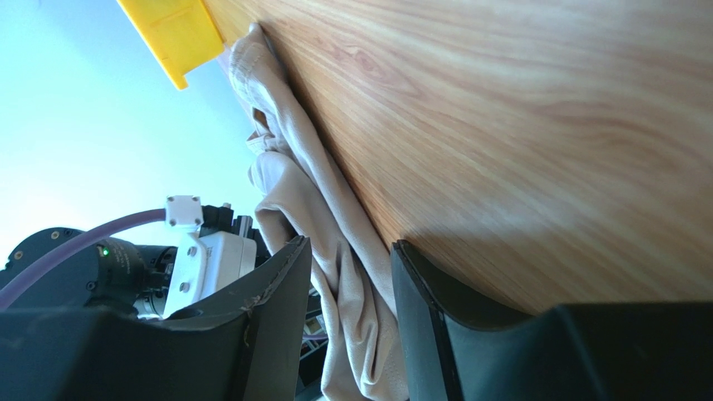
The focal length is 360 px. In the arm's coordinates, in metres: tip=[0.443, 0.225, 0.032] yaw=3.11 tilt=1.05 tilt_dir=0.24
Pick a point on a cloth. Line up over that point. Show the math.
Cloth: pixel (310, 206)
Spot straight below the gripper: (385, 220)
Gap right in the image ~ -0.028 m
Gap up in the image ~ -0.011 m (as if seen from straight overhead; perspective puts the point's pixel above the landing spot)
Image right, in the arm's axes = (cos(yaw), sin(yaw)) = (cos(3.11), sin(3.11)) = (-1.000, 0.032)
Image up, in the arm's axes = (-sin(yaw), cos(yaw)) = (-0.032, -1.000)
Move = gap right * image right + gap up * image up = -0.028 * (-1.000, 0.032) + (-0.011) * (-0.032, -1.000) = (0.028, 0.010) m
Target = tip + move = (0.443, 0.225) + (0.028, 0.010) = (0.471, 0.235) m
Length of the move = sqrt(0.028**2 + 0.010**2) = 0.030 m
Lined up already (within 0.02 m)? 0.030 >= 0.02, so no
